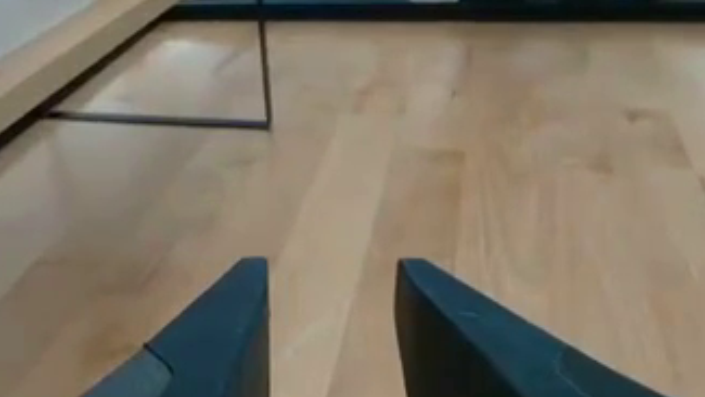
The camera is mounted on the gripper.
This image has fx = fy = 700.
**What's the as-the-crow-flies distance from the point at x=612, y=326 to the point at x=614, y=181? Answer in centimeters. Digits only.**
14.4

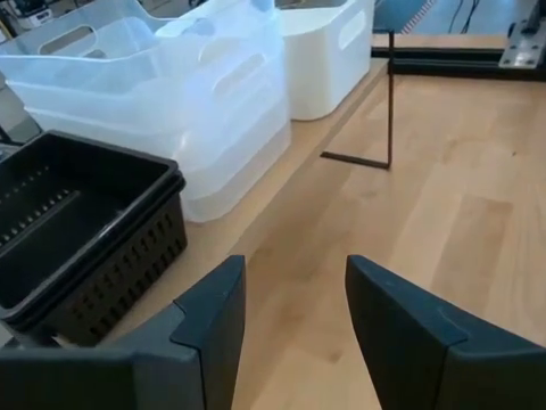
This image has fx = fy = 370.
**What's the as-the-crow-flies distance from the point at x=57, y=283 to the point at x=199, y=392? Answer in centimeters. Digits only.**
13.2

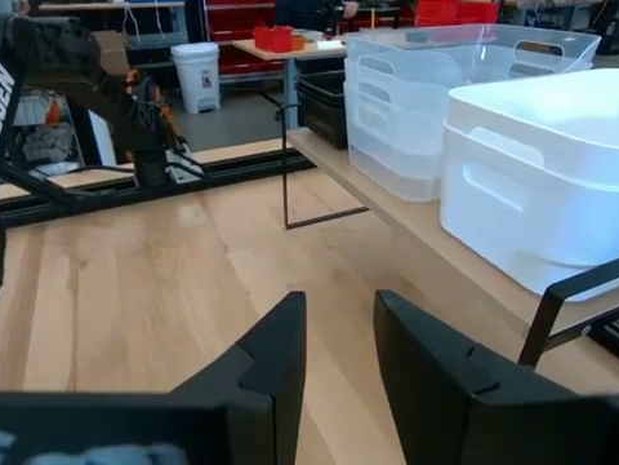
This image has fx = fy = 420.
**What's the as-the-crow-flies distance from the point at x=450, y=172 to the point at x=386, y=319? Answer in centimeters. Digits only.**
23.0

